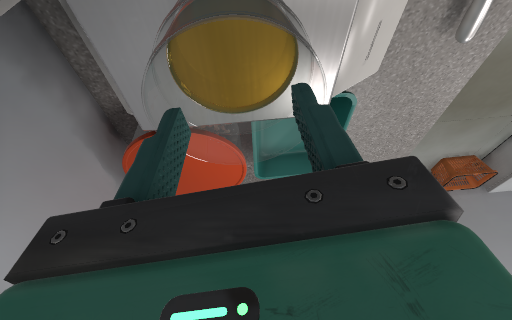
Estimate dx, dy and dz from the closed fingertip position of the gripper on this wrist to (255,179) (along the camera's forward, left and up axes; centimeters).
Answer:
(44.8, -1.0, -8.0)

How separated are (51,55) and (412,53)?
1.617ft

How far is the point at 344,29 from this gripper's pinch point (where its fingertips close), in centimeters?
14.0

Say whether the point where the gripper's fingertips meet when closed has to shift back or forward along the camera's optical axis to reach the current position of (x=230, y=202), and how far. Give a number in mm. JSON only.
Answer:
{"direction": "back", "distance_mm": 85}

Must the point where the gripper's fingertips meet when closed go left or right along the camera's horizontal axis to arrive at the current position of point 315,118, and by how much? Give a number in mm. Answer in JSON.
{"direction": "right", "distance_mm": 38}

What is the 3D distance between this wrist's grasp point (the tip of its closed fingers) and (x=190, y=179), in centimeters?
28.8

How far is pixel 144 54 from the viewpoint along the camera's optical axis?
0.213 m

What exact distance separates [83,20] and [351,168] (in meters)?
0.232

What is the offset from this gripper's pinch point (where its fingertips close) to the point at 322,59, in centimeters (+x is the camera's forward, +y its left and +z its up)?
(8.5, -7.7, 6.8)

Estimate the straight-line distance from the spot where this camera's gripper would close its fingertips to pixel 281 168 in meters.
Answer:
0.361

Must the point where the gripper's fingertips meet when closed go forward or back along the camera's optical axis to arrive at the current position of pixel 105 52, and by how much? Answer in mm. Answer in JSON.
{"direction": "forward", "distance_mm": 60}

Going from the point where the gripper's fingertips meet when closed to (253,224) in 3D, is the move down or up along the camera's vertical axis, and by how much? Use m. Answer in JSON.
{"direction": "down", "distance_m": 0.047}

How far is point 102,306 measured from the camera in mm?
49

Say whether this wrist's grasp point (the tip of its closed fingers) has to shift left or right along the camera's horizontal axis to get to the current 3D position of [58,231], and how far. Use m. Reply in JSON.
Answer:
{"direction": "left", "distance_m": 0.045}

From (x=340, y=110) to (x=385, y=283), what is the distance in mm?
379

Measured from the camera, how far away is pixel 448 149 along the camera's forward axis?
2208 mm

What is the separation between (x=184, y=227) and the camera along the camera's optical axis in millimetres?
61

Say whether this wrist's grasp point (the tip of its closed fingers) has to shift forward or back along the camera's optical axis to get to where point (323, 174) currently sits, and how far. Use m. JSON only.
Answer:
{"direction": "back", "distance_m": 0.083}

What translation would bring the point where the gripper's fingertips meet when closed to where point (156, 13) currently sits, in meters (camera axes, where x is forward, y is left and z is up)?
(0.039, 0.068, 0.085)

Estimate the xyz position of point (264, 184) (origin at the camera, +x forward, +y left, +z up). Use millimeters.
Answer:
(67, -2, -7)
